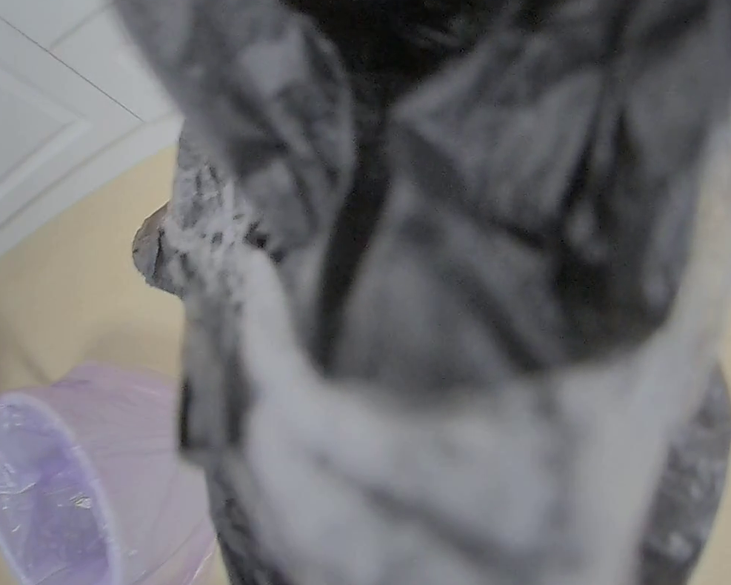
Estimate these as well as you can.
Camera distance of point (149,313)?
About 17.5 in from the camera.
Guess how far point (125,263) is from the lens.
Around 18.1 in.
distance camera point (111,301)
About 18.0 in from the camera.
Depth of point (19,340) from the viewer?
It's 19.4 in away.
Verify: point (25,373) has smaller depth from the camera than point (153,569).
no
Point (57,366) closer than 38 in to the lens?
yes
